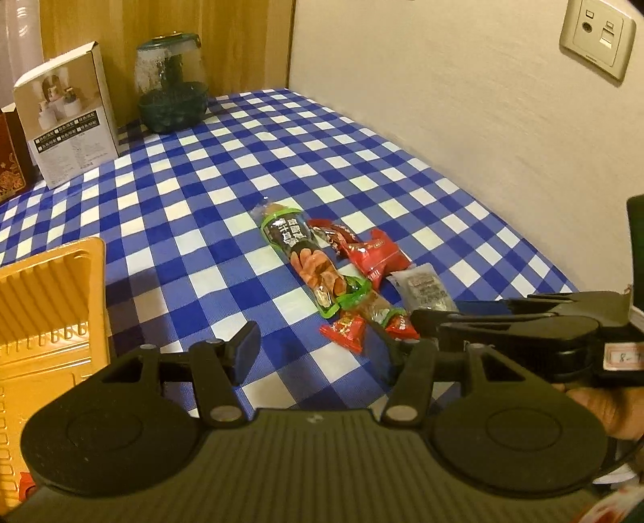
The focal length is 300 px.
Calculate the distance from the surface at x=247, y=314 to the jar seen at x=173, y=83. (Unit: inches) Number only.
14.9
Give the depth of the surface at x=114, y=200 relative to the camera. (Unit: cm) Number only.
30.7
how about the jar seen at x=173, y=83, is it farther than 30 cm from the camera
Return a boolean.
True
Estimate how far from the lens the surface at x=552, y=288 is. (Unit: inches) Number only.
10.6
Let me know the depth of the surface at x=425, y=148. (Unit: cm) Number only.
41.1
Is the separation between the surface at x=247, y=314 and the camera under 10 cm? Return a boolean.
False
